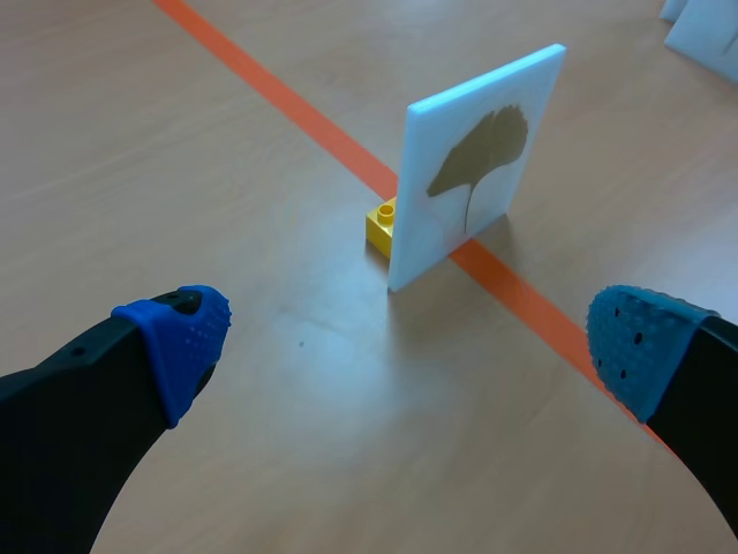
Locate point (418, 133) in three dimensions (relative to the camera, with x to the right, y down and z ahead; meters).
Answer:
(0.016, -0.053, 0.157)

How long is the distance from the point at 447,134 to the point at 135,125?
0.755 ft

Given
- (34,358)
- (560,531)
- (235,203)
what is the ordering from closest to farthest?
(560,531), (34,358), (235,203)

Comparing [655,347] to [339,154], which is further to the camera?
[339,154]

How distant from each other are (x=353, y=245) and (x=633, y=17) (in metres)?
0.35

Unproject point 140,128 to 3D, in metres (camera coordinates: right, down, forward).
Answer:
(-0.153, -0.104, 0.296)

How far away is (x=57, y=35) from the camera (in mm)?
350

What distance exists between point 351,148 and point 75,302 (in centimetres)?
17.9

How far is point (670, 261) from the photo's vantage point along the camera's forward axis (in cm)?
25.0

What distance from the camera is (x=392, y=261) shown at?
21.7 cm

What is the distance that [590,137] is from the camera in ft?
0.99

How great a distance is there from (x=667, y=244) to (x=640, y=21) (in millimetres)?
252

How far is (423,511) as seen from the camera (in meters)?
0.18

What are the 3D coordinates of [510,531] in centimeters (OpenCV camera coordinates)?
(5.4, 9.6, 17.7)

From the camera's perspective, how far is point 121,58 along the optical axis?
0.34 m

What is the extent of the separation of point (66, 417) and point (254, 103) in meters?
0.29

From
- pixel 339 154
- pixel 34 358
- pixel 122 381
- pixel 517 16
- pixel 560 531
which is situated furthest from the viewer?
pixel 517 16

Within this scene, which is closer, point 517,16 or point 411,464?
point 411,464

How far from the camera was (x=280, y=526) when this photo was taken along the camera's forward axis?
17.6 cm

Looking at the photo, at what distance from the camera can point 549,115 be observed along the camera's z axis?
314 mm

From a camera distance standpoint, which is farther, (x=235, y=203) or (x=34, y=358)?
(x=235, y=203)

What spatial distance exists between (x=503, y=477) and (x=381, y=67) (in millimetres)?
291

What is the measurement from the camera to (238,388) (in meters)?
0.20
